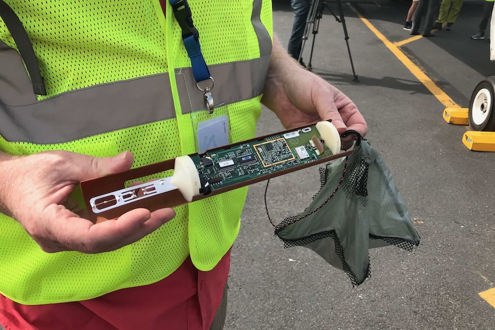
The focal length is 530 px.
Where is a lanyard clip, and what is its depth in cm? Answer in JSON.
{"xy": [208, 96], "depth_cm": 65.5}
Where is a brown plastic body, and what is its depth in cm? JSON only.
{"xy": [172, 194], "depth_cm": 60.7}
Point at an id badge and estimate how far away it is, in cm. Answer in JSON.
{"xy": [211, 129], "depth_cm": 68.1}
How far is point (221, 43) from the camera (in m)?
0.681
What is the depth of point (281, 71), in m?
0.839
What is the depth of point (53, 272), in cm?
64.1
